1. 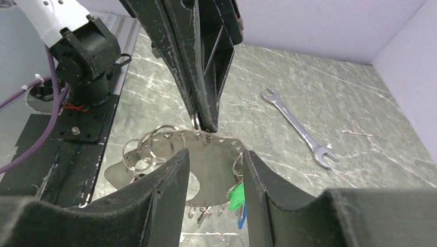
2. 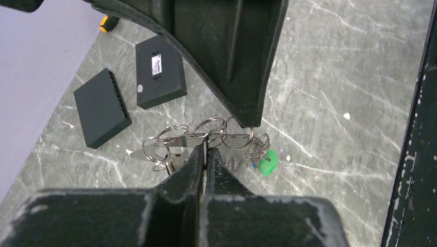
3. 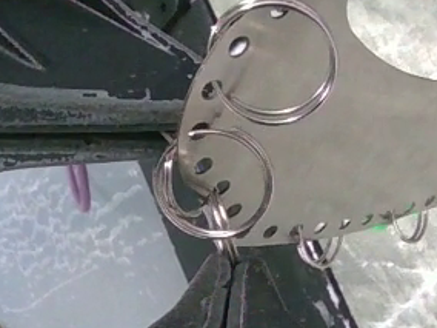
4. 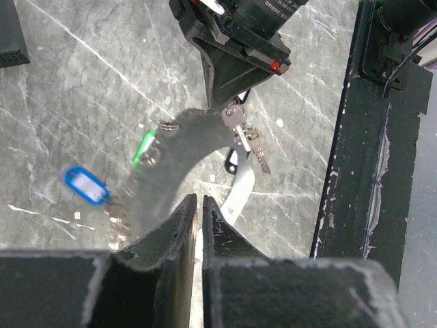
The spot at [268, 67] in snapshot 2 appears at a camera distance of 13 centimeters.
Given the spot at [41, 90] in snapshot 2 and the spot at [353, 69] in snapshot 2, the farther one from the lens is the spot at [41, 90] in snapshot 2.
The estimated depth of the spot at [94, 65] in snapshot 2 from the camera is 57 centimeters.
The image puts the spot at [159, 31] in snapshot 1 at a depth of 16 centimeters.
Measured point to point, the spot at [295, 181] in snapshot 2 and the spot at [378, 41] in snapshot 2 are 26 centimeters apart.
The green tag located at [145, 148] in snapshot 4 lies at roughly 31 centimeters from the camera.
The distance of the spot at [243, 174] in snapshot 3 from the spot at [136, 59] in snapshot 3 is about 3 centimeters.
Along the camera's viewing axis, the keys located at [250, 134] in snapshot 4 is 34 centimeters out.
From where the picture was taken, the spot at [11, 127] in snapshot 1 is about 42 centimeters away.
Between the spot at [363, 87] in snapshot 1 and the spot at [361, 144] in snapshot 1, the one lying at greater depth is the spot at [363, 87] in snapshot 1.
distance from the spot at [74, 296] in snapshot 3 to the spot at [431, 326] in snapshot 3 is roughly 35 centimeters
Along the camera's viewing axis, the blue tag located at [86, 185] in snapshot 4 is 29 centimeters out.
